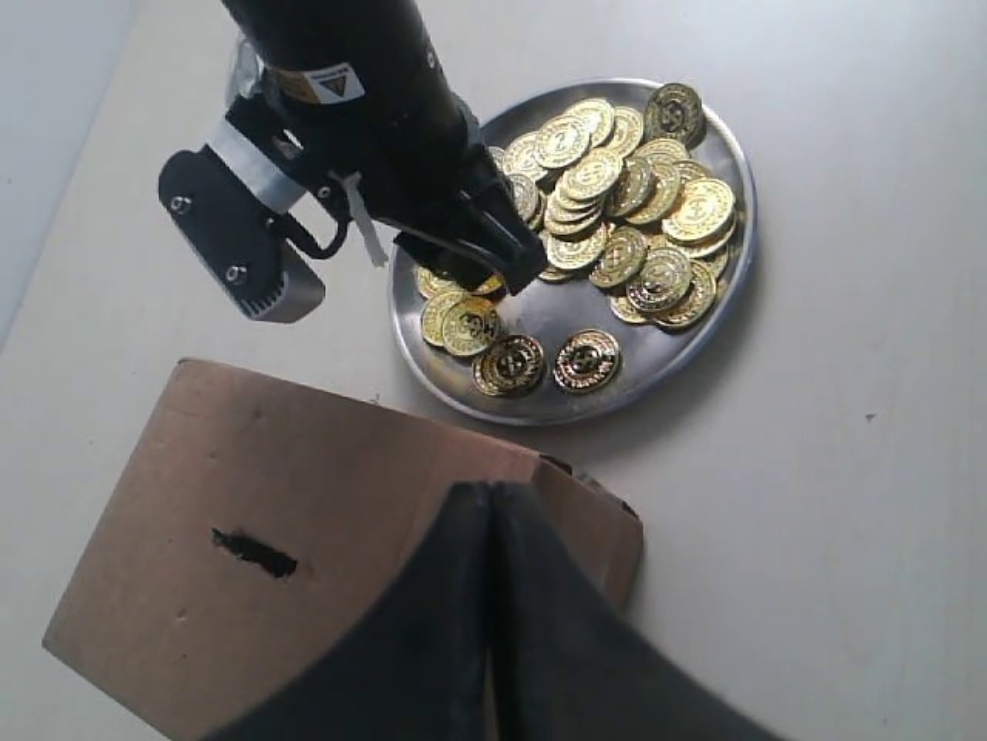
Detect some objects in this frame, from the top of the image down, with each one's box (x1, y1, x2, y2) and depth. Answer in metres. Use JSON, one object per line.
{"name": "round metal tray", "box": [390, 79, 756, 426], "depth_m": 0.394}
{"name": "gold coin", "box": [564, 99, 615, 147], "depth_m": 0.420}
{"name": "gold coin", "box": [605, 107, 643, 159], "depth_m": 0.412}
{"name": "gold coin", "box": [534, 114, 591, 170], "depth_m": 0.423}
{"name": "gold coin", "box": [503, 133, 547, 182], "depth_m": 0.435}
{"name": "gold coin", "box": [560, 148, 623, 201], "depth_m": 0.402}
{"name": "gold coin", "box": [605, 157, 655, 218], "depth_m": 0.387}
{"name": "gold coin", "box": [626, 162, 680, 225], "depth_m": 0.375}
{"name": "gold coin", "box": [509, 173, 540, 222], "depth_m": 0.422}
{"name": "gold coin", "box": [663, 178, 736, 244], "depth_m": 0.361}
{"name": "gold coin", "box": [546, 225, 609, 272], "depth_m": 0.398}
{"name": "gold coin", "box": [589, 227, 648, 289], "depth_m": 0.380}
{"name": "gold coin", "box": [626, 249, 692, 313], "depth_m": 0.360}
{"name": "gold coin", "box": [652, 262, 717, 332], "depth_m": 0.348}
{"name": "gold coin", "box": [415, 266, 458, 299], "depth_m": 0.431}
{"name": "gold coin", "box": [421, 289, 467, 347], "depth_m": 0.421}
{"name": "gold coin", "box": [441, 296, 501, 357], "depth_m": 0.405}
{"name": "gold coin", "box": [554, 329, 622, 395], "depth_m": 0.369}
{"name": "gold coin", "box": [472, 335, 546, 397], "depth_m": 0.385}
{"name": "brown box", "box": [45, 361, 643, 741], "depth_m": 0.282}

